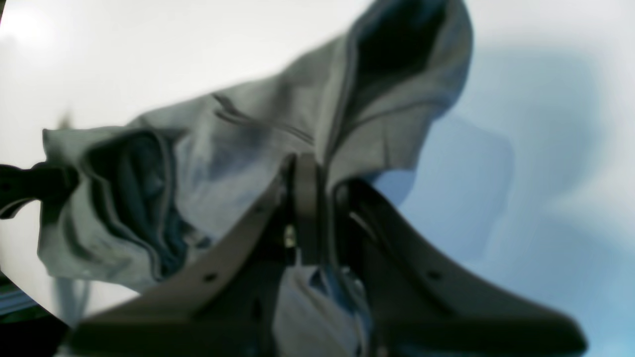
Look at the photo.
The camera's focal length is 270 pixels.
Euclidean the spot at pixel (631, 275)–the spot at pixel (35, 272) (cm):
64.9
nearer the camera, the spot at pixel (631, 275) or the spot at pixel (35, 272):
spot at pixel (631, 275)
